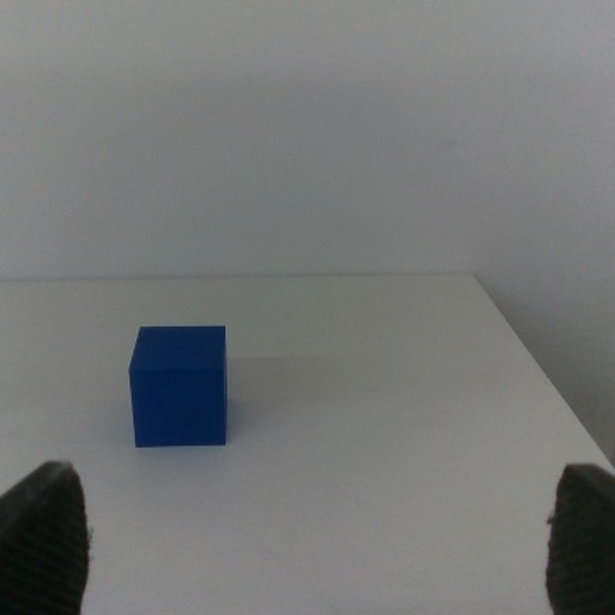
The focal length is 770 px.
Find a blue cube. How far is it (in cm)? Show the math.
Pixel: (176, 364)
Edges: (178, 327), (178, 445)
Size in pixels = 445 − 327 = 118 px
True size ≈ 6.8 cm
Depth = focal length × true size ÷ size in pixels = 770 × 6.8 ÷ 118 = 44.4 cm
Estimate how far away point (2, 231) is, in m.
0.636
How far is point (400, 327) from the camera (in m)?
0.568
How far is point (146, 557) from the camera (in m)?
0.347
